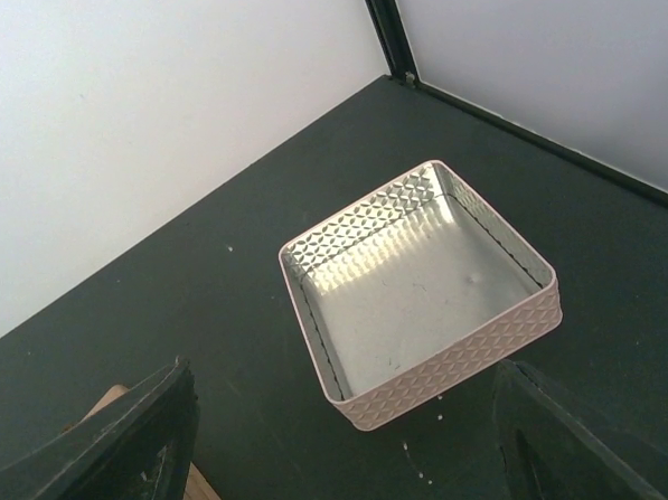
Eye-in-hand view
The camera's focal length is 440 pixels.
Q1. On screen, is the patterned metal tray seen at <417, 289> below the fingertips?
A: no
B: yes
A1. A: no

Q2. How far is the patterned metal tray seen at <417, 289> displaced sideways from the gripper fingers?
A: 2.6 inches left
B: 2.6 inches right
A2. B: 2.6 inches right

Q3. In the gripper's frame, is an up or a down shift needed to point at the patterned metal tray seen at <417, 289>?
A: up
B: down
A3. B: down

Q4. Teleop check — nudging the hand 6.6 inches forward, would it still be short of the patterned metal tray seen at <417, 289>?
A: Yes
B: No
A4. A: Yes

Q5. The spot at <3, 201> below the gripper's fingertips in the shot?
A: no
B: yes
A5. A: no

